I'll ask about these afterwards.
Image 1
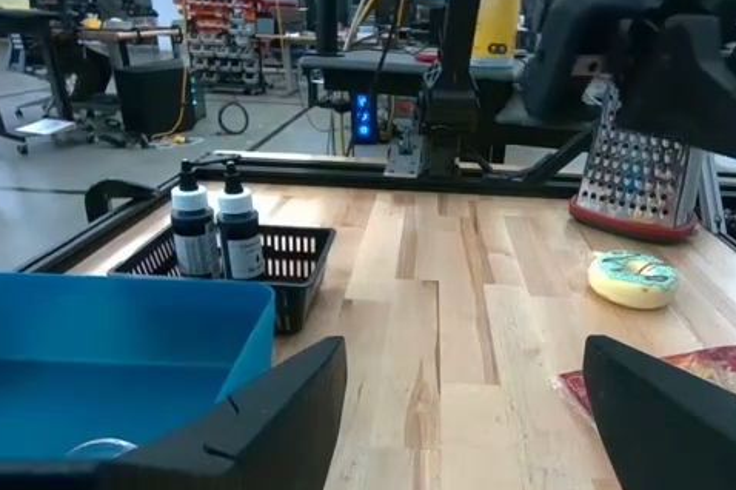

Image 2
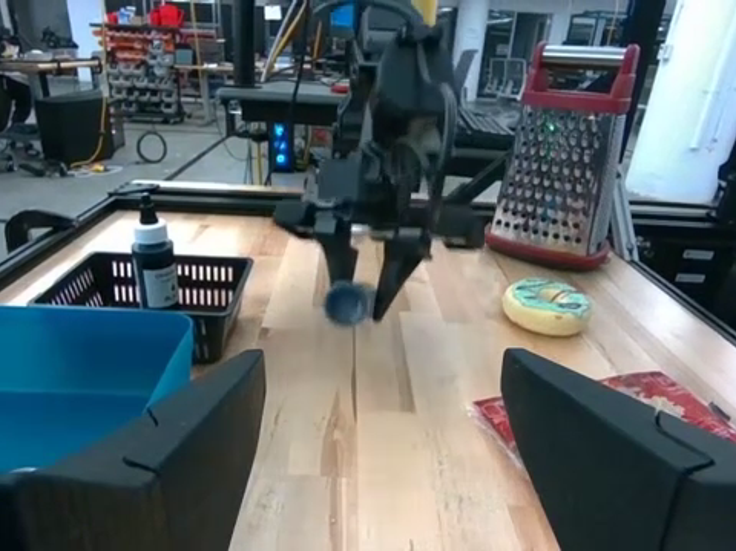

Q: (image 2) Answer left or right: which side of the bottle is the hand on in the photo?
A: right
